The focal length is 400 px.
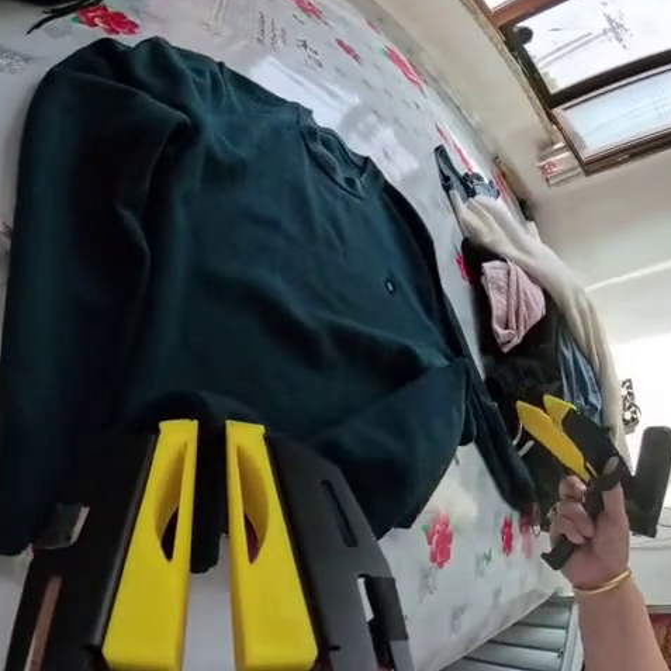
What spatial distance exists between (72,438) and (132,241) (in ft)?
0.46

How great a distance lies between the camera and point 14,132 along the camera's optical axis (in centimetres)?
23.0

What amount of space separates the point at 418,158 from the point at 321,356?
0.75 metres

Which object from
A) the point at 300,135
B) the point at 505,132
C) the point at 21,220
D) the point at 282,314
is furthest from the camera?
the point at 505,132

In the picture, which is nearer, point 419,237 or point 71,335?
point 71,335

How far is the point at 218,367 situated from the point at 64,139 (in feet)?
0.72

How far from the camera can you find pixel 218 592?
235mm

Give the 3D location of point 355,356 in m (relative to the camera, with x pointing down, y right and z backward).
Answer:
(0.022, 0.021, -0.431)

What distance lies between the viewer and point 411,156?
0.91 meters

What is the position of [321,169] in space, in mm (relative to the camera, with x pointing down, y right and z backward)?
(-223, -10, -525)

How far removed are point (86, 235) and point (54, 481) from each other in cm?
16.8

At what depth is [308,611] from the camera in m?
0.06

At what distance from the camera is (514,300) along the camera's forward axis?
820 millimetres

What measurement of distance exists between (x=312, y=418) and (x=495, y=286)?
0.63 metres

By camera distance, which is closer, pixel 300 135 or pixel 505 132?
pixel 300 135

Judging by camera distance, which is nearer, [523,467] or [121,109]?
[121,109]

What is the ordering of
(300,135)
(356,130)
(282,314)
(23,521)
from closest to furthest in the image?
1. (23,521)
2. (282,314)
3. (300,135)
4. (356,130)

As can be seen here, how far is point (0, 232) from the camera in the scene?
19.9 cm

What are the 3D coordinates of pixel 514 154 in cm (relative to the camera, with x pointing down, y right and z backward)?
(-105.9, 106.9, -216.0)

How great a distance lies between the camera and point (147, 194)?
267mm

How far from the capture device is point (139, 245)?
24.8 centimetres

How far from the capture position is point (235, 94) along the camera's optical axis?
0.45m

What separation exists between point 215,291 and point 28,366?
6.51 inches
